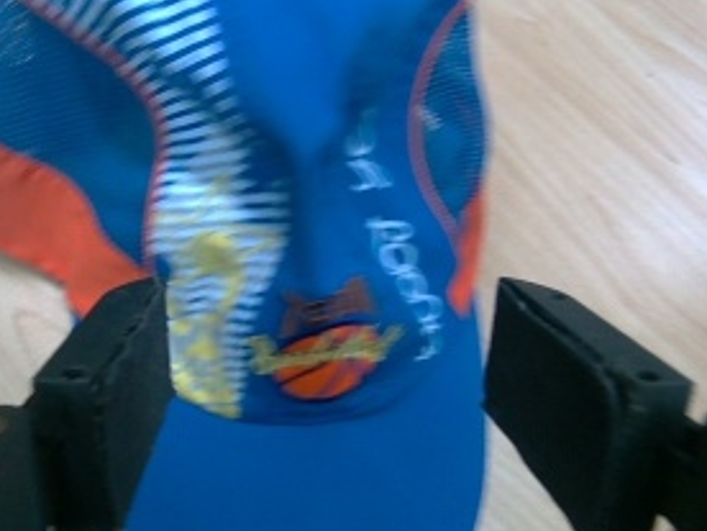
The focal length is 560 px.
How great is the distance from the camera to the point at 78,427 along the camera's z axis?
0.06m

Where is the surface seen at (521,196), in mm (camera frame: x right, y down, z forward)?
(77, -32, 274)

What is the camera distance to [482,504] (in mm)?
222

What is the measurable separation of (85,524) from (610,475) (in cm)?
6.7

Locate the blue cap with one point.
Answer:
(303,229)

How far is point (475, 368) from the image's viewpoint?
0.768 feet

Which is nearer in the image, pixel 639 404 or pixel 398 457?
pixel 639 404

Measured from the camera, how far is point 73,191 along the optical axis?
0.543 ft

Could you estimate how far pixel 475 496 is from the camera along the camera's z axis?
219 millimetres

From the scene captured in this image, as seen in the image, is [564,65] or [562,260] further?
[564,65]

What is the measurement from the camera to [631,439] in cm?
7.3

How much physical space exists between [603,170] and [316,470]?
8.09 inches

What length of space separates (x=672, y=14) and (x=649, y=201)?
12.9 cm

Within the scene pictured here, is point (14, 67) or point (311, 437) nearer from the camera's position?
point (14, 67)

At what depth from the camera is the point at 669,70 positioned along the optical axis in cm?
33.4

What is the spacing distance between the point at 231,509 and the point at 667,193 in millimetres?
261

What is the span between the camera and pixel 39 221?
173 millimetres

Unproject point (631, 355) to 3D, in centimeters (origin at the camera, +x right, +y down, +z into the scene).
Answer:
(3.6, 1.2, 7.8)
